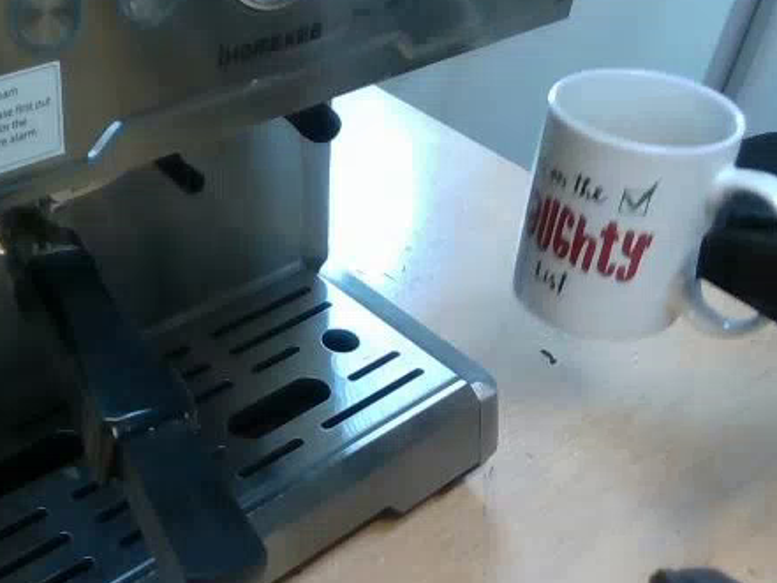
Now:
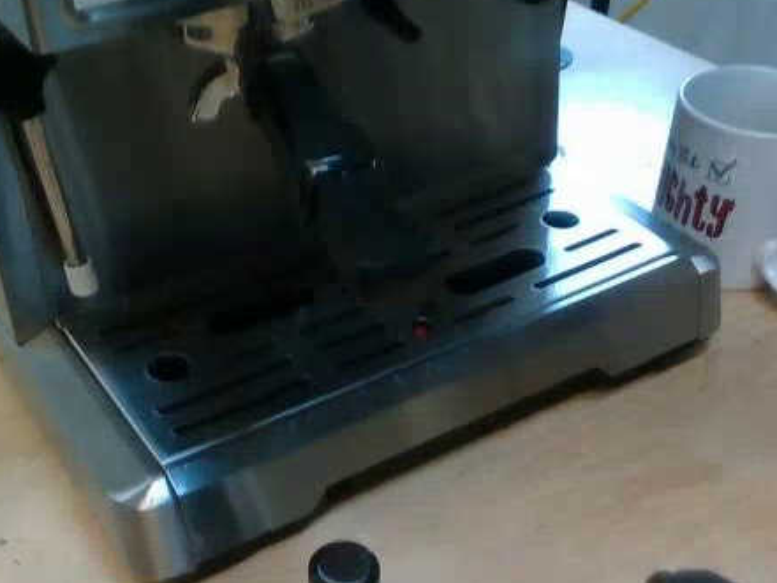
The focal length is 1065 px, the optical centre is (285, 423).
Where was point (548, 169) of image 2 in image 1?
[322, 277]
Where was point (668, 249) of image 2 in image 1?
[450, 375]
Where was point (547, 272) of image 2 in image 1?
[333, 407]
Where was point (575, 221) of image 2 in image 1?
[355, 342]
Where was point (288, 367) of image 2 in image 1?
[62, 546]
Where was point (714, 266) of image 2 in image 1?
[494, 391]
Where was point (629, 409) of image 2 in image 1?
[418, 542]
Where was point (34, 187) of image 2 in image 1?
out of view
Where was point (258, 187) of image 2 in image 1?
[13, 326]
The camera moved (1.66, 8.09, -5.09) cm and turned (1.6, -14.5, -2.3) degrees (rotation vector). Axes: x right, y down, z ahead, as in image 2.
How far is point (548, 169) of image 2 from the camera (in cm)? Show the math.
Same point in image 1: (322, 277)
Lens distortion: small
Corrected for the turn = (322, 277) rotated by (-1.6, 14.5, 2.3) degrees = (605, 309)
Disparity in y = 309 - 169 = 140 px
Pixels from centre = 309 - 423 = -114 px
Depth = (focal length * move down - pixels from centre * move ahead) / disparity = (1065 * 8.09 - (-114) * (-5.09)) / 140 = (8615.85 - 580.26) / 140 = 8035.59 / 140 = 57.4 cm
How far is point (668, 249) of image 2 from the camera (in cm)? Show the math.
Same point in image 1: (450, 375)
Lens distortion: small
Corrected for the turn = (450, 375) rotated by (-1.6, 14.5, 2.3) degrees = (745, 415)
Disparity in y = 415 - 249 = 166 px
Pixels from centre = 415 - 423 = -8 px
Depth = (focal length * move down - pixels from centre * move ahead) / disparity = (1065 * 8.09 - (-8) * (-5.09)) / 166 = (8615.85 - 40.72) / 166 = 8575.13 / 166 = 51.7 cm
